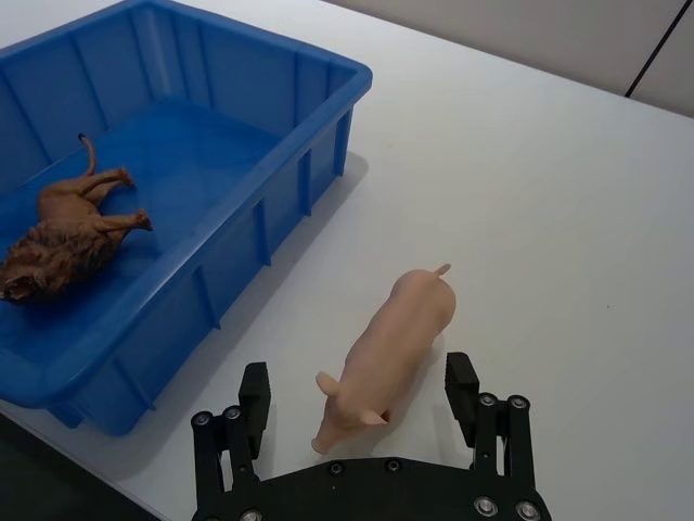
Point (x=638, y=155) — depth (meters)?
Approx. 0.363 m
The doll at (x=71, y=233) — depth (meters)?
Approx. 0.213 m
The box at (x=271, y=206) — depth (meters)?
Approx. 0.220 m
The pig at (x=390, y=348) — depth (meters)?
Approx. 0.167 m
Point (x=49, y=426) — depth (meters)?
Approx. 0.180 m
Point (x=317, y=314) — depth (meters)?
Approx. 0.231 m
